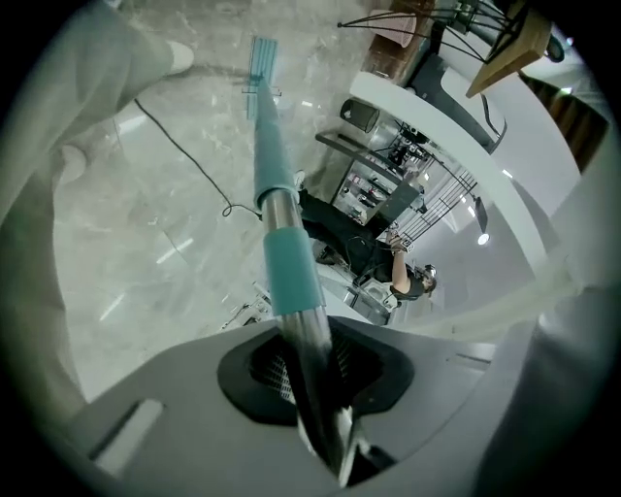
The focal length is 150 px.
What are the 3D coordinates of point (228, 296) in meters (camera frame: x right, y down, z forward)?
(-0.986, 0.599, 1.574)

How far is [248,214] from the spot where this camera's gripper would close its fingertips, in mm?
1026

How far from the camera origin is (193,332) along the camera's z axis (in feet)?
4.116

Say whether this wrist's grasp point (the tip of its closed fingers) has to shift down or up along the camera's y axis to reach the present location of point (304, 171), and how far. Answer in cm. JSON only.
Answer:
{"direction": "up", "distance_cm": 73.4}

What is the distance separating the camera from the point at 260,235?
135.5 cm

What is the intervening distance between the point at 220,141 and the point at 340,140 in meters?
1.226

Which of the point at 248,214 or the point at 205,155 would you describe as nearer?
the point at 205,155

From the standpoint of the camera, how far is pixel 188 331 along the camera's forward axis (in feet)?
3.774

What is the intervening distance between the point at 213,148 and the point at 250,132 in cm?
19.5

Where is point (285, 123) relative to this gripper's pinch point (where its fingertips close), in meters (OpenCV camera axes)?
(-0.148, -0.744, 0.564)

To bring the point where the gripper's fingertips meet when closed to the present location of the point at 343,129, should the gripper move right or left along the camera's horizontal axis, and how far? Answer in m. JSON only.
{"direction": "right", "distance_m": 0.316}

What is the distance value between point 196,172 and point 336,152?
1.414 metres

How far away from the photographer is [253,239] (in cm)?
128.4

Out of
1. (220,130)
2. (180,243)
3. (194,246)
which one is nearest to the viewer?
(220,130)

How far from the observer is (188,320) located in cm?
105.4

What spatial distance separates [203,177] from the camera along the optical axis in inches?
20.32

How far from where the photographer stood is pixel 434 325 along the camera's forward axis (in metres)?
1.728

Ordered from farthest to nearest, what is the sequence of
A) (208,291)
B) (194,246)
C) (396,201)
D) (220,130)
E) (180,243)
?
1. (208,291)
2. (396,201)
3. (194,246)
4. (180,243)
5. (220,130)

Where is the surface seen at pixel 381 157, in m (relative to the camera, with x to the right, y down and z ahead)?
(0.662, -0.831, 1.167)

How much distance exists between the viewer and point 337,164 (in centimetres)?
151.6

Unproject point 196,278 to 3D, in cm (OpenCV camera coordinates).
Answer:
(-80.9, 22.3, 87.3)

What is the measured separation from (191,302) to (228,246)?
0.590 metres

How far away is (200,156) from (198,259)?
62.8 cm

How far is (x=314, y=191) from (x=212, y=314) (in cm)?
197.5

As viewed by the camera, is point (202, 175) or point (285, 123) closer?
point (202, 175)

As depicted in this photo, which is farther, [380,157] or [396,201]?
[380,157]

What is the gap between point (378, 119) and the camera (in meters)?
1.000
